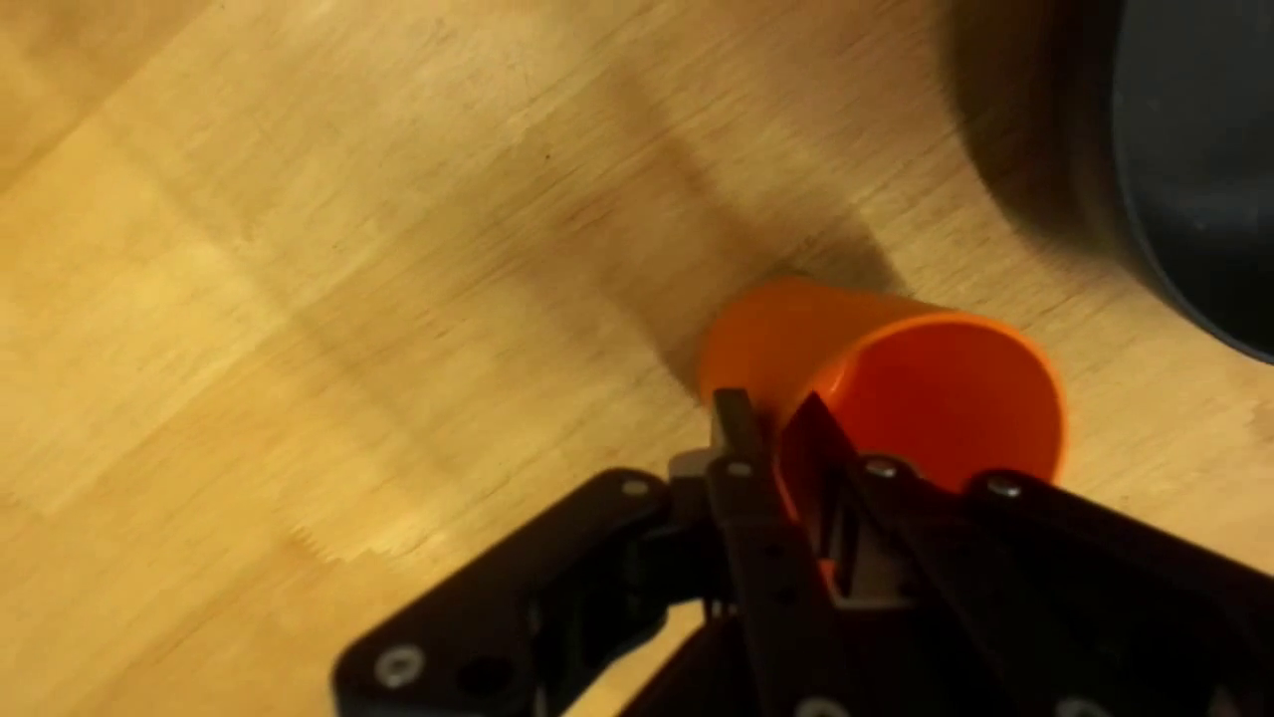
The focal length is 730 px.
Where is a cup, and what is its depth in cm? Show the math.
Location: (952, 387)
Endpoints: (717, 315), (1066, 439)
Size in pixels = sqrt((1066 - 717)**2 + (439 - 315)**2) = 370 px
Real size ~ 10.3 cm
Distance = focal length * real size / size in pixels = 730 * 10.3 / 370 = 20.3 cm
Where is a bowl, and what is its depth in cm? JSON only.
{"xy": [1205, 170], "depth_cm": 22.5}
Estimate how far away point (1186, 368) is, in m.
0.255
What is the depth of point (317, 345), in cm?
23.5
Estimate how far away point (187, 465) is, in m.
0.248
